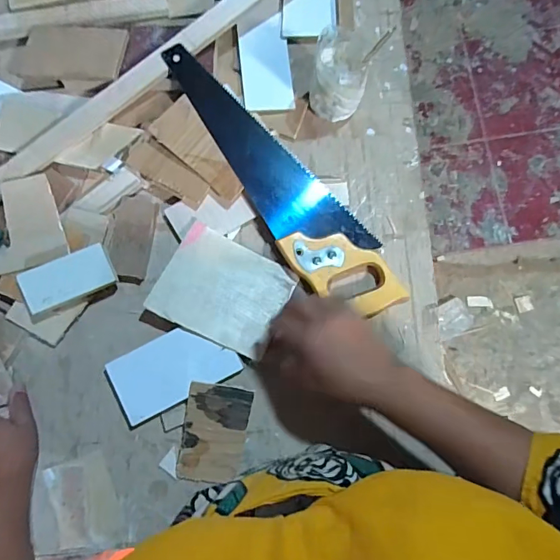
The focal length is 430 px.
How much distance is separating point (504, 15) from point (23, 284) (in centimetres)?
136.1

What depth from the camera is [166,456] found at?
0.51 m

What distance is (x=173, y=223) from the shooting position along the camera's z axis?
0.54 metres

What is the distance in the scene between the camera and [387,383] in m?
0.38

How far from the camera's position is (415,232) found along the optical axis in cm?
54.6

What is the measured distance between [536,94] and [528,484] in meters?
1.17

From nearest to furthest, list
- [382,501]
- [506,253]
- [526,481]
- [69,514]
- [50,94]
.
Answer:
[382,501] < [526,481] < [69,514] < [50,94] < [506,253]

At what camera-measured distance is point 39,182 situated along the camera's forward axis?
0.52 meters

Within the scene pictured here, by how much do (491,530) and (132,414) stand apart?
39.1 centimetres

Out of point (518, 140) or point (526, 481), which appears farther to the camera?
point (518, 140)

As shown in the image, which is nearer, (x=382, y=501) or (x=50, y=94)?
(x=382, y=501)

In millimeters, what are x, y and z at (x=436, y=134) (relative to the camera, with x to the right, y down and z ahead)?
(424, -396, 1168)

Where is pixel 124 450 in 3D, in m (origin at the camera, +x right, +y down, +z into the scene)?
(-0.184, 0.201, 0.512)

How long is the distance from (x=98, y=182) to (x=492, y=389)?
111.6cm

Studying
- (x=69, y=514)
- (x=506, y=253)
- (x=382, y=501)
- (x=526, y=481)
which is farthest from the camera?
(x=506, y=253)

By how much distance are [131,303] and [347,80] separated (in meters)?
0.37

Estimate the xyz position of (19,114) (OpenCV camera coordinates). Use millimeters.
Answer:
(-333, -212, 555)

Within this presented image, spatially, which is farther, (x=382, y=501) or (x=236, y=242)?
(x=236, y=242)

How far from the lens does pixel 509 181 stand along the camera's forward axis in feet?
3.72

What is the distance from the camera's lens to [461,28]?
1.19 metres

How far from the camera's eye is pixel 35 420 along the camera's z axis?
509 millimetres

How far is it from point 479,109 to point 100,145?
1.02m

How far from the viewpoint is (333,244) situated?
516 millimetres
